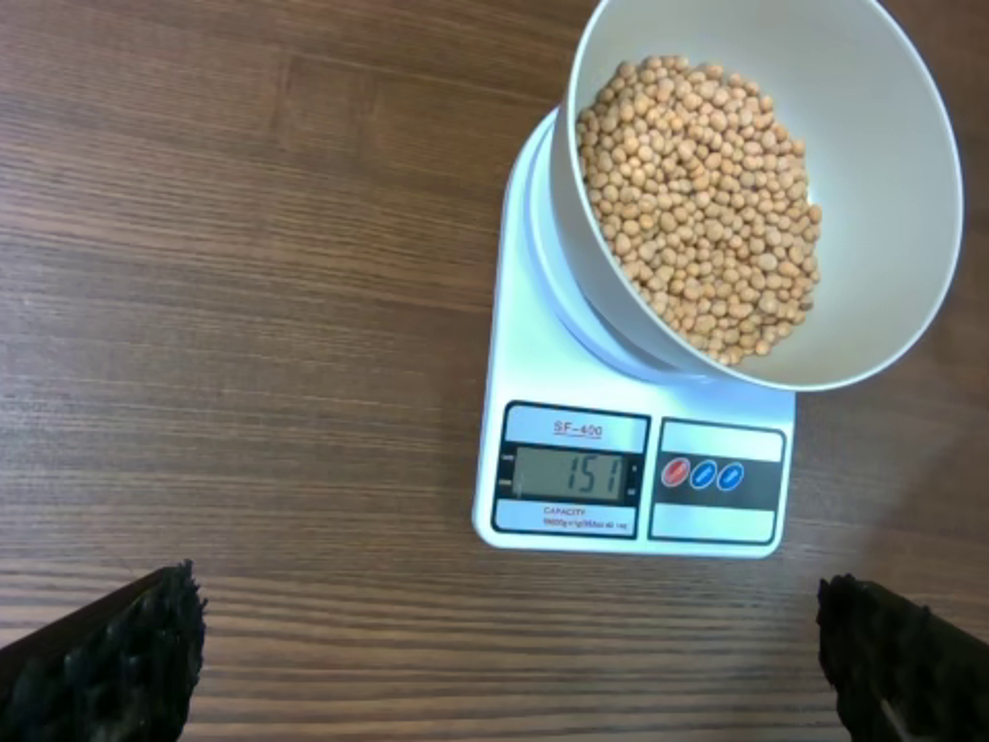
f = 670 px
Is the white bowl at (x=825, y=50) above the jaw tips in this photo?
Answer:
yes
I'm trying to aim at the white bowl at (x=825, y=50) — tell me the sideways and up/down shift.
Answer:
12.4 centimetres to the right / 7.1 centimetres up
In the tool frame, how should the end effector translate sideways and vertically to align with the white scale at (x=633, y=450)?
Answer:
4.6 centimetres to the right / 8.9 centimetres down
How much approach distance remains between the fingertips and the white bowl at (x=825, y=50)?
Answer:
around 23.7 centimetres
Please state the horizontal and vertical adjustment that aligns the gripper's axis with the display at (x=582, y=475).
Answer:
2.3 centimetres to the right / 9.5 centimetres down
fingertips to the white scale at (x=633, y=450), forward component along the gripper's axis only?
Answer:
around 18.0 centimetres
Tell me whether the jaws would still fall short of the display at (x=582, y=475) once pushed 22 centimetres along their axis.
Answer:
no
